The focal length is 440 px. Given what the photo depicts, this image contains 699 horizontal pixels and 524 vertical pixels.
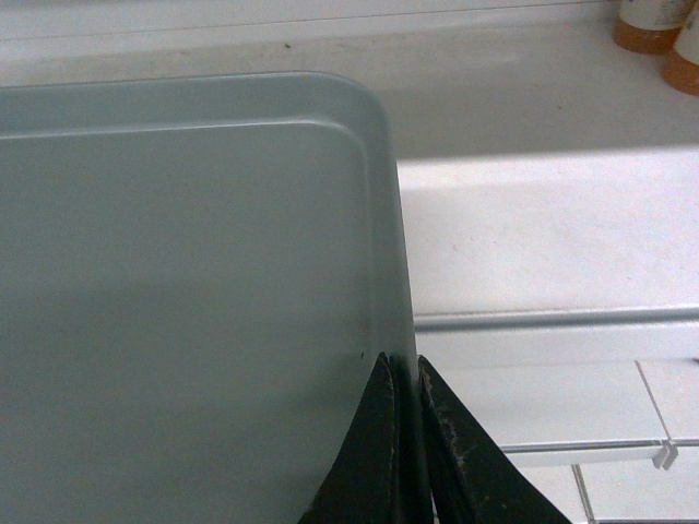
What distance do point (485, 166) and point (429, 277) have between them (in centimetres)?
11.8

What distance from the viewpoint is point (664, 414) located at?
0.514 meters

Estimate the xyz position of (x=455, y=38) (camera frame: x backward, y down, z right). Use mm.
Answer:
(-464, -246, 104)

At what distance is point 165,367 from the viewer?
109mm

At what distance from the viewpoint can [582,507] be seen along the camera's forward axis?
0.681 meters

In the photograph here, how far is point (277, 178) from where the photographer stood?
14.5 centimetres

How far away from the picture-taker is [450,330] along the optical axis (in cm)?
25.2

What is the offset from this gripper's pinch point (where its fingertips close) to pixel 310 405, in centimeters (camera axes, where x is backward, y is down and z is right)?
(-0.2, 0.9, -2.0)

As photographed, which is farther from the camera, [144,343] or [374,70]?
[374,70]

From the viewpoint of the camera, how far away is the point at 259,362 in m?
0.109

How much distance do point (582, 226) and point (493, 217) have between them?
0.058 metres

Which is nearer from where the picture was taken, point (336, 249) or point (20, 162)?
point (336, 249)

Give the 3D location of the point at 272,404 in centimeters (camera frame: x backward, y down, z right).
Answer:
(-10.3, 3.2, -2.0)

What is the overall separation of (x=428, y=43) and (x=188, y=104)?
37.8 centimetres

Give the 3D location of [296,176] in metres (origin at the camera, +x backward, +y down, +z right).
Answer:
(-0.146, -0.031, -0.021)

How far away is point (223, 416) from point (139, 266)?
5.4 cm

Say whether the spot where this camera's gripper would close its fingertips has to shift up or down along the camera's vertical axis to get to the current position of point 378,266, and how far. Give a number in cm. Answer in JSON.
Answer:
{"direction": "up", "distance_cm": 2.3}

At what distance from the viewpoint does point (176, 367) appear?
0.109 metres

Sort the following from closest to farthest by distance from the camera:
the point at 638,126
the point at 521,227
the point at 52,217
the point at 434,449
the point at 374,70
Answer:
the point at 434,449 → the point at 52,217 → the point at 521,227 → the point at 638,126 → the point at 374,70

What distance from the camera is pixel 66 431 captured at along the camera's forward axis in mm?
102

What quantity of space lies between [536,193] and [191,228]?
254 millimetres

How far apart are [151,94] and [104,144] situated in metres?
0.025

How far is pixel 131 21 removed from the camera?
18.27 inches

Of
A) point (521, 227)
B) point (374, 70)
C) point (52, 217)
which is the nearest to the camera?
point (52, 217)

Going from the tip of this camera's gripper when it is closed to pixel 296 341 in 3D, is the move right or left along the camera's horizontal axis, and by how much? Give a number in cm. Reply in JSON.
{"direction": "left", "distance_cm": 2.5}

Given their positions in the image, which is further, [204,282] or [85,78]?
[85,78]

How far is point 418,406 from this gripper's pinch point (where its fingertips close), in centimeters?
1.8
